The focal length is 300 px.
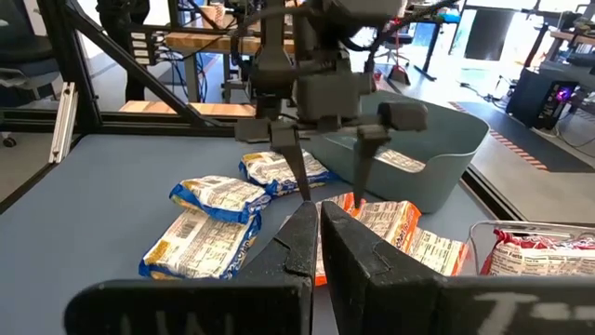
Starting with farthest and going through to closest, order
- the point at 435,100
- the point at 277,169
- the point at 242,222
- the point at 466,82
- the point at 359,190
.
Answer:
the point at 466,82, the point at 435,100, the point at 277,169, the point at 242,222, the point at 359,190

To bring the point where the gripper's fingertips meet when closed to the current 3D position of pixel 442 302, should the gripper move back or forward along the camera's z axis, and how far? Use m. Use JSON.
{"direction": "back", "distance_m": 0.074}

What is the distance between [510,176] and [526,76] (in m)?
1.473

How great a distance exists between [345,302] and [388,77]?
414.6 cm

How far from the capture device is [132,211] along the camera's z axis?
1.401ft

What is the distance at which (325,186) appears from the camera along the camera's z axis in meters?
0.509

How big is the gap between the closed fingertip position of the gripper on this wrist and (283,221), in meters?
0.331

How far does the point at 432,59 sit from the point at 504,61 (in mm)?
875

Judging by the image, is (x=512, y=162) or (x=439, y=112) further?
(x=512, y=162)

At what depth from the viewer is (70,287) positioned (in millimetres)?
322

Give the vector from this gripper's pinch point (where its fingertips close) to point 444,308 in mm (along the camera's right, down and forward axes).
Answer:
(7, -2, -75)

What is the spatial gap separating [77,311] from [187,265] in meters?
0.317

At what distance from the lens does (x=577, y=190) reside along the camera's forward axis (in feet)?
6.899

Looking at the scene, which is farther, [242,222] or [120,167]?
[120,167]

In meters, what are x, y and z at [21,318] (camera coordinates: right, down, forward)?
(-0.265, 0.149, 0.291)

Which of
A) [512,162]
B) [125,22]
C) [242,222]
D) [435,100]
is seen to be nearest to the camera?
[242,222]

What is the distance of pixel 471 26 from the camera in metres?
3.891

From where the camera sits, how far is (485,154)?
2483 mm

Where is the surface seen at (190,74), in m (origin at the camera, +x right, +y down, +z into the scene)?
(-0.507, -0.438, 1.463)

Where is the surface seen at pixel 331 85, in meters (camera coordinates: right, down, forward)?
(0.029, -0.064, 0.240)

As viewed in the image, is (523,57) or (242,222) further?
(523,57)

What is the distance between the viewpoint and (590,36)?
8.981 ft

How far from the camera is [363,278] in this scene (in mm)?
60

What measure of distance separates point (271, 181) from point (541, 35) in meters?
4.204

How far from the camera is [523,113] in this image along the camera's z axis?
9.977 ft

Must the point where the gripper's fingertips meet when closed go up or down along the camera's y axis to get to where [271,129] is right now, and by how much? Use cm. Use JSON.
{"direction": "up", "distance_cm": 5.3}

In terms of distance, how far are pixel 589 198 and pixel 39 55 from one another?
377.3 cm
